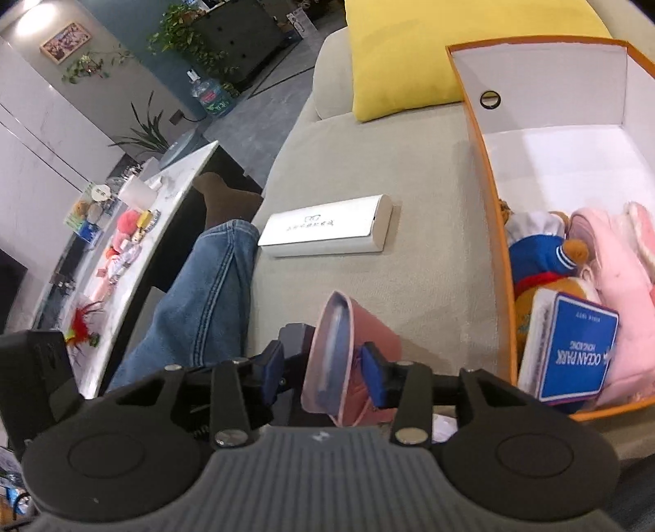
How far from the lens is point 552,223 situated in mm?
140

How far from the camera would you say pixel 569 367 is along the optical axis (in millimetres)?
79

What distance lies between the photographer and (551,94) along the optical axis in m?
0.20

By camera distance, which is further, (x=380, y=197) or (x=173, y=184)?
(x=173, y=184)

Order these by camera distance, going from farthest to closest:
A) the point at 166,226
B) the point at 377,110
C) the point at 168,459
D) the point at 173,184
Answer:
the point at 173,184 > the point at 166,226 > the point at 377,110 > the point at 168,459

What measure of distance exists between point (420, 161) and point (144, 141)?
2271mm

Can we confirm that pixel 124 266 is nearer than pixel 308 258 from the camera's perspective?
No

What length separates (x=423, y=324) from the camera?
24.9cm

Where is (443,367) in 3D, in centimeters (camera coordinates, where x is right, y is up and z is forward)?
(9.3, -7.2, 22.3)

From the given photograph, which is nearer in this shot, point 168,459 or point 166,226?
point 168,459

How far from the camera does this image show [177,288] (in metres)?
0.34

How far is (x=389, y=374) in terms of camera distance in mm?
92

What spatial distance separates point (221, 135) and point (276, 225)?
210.3 cm

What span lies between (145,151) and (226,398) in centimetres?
246.5

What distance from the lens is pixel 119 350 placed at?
567 millimetres

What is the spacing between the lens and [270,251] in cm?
35.4

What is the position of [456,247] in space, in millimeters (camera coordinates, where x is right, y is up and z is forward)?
(121, 27, 267)

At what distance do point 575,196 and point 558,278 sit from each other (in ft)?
0.49

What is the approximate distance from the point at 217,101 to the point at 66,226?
159.1 centimetres

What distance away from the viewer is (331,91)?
0.50 metres

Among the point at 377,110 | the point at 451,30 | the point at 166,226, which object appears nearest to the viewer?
the point at 451,30

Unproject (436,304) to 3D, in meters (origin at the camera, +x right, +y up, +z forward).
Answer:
(0.094, -0.024, 0.252)

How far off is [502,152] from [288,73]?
7.969 ft
